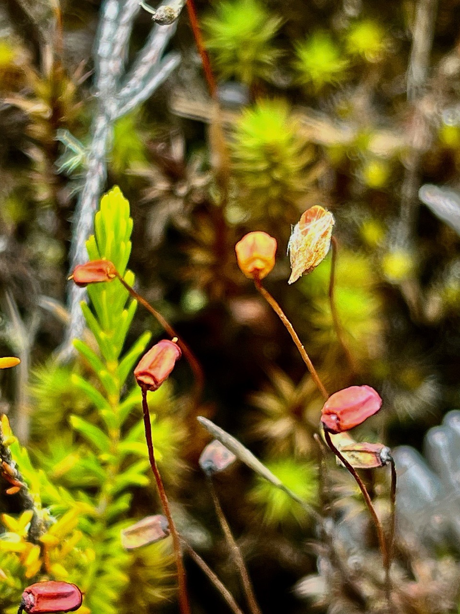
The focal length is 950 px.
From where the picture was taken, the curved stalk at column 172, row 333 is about 7 cm away.
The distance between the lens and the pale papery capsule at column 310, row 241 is 6 cm.
